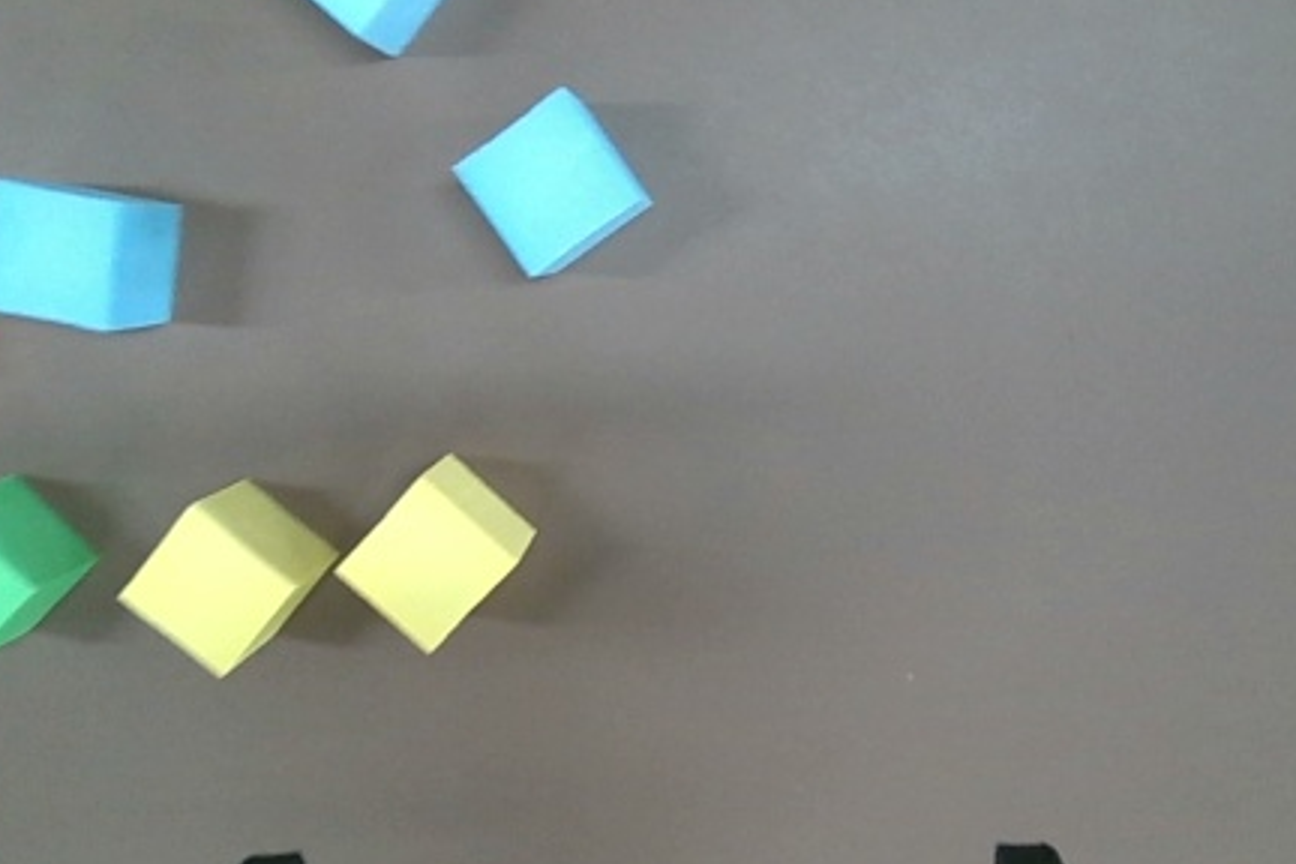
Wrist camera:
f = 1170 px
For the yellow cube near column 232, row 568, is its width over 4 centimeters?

yes

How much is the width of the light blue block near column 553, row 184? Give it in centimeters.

around 6.4 centimeters

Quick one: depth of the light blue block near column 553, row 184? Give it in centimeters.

around 51.3 centimeters

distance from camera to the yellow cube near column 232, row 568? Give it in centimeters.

around 54.5 centimeters

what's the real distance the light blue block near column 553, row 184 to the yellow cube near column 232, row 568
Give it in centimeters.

around 23.5 centimeters

